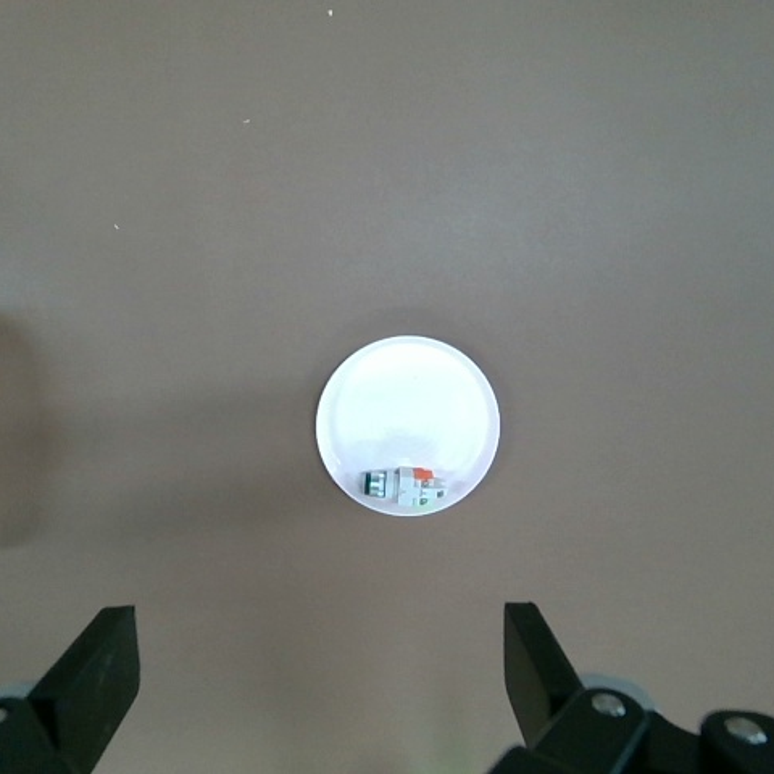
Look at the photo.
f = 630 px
> What's the actual width across the white plate seen at 407,402, in centimeters? A rough figure will do. Number only.
18
> Work out how far the white plate seen at 407,402 is from the camera's viewpoint. [centimeters] A rough figure will do. Number only.
64
